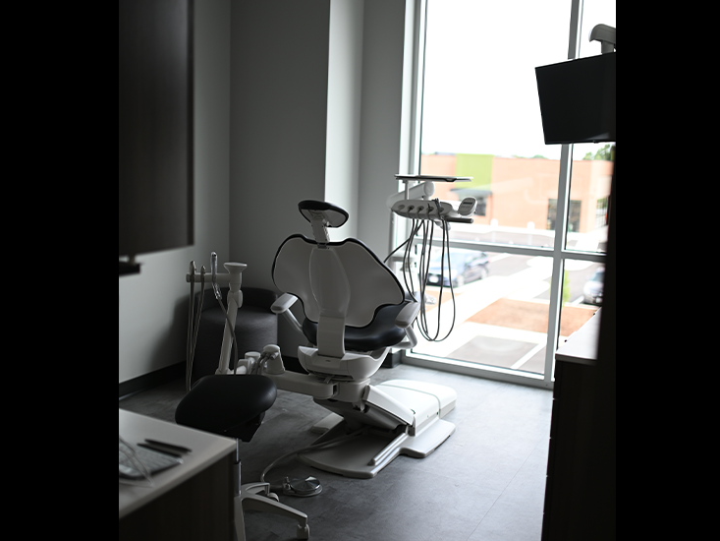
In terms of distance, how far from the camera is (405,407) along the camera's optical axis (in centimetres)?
293

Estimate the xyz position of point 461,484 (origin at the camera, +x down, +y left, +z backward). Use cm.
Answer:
(92, -43, -256)

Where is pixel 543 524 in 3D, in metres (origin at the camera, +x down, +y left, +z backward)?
(0.69, -0.50, -1.62)

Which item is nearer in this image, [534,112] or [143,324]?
[143,324]

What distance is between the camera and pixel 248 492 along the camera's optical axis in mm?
2208

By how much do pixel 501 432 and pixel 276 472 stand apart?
1236 mm

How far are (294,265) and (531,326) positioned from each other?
1.99 meters

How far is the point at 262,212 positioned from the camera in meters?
3.96

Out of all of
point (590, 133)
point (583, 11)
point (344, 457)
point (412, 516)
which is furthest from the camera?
point (583, 11)

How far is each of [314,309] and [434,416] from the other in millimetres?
985

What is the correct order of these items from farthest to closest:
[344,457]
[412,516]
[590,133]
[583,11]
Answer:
[583,11], [344,457], [412,516], [590,133]

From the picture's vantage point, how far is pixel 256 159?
155 inches

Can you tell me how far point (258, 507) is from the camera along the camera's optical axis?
2.14 meters

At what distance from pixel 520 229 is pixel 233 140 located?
1989mm

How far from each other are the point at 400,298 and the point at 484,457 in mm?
968

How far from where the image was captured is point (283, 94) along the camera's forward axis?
3.81m

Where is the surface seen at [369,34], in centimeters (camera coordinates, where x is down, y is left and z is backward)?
(-157, -7, -400)

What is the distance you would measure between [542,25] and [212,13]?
2.06 m

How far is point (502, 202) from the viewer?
391 cm

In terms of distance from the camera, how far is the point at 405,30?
3.89 meters

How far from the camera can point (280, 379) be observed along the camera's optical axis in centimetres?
255

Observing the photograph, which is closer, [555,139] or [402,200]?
[555,139]

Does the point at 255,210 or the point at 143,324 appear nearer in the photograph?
the point at 143,324
